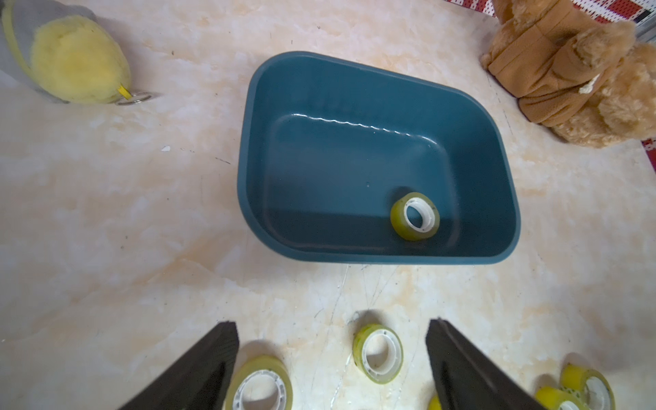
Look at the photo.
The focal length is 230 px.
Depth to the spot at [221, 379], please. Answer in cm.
I'd say 9.0 cm.
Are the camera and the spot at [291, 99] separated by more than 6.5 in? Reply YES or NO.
YES
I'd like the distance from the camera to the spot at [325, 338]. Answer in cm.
It's roughly 19.9 cm from the lens.
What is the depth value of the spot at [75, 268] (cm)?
Looks like 16.6 cm.
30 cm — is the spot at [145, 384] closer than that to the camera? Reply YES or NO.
YES
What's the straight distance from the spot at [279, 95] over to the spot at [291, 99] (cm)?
I get 1.4 cm.
